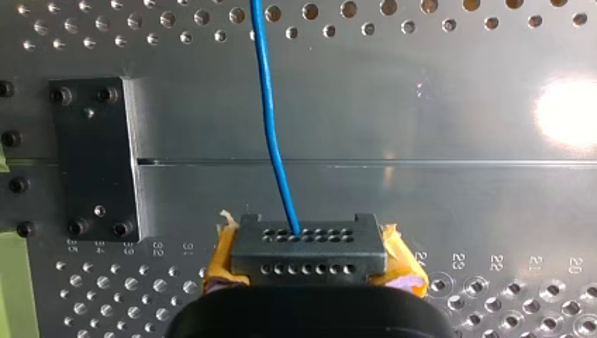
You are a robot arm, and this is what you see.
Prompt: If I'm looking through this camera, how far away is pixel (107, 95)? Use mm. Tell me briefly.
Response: The distance from the camera to pixel (107, 95) is 246 millimetres.

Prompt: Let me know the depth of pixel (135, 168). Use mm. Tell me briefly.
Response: The distance between the lens and pixel (135, 168) is 257 millimetres.

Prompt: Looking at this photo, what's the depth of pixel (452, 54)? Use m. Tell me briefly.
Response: The depth of pixel (452, 54) is 0.217 metres.

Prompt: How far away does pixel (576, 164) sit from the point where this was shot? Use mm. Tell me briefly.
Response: The camera sees pixel (576, 164) at a depth of 217 millimetres.

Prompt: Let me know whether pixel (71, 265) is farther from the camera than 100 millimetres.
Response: Yes.

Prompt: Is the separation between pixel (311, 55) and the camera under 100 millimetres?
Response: No.

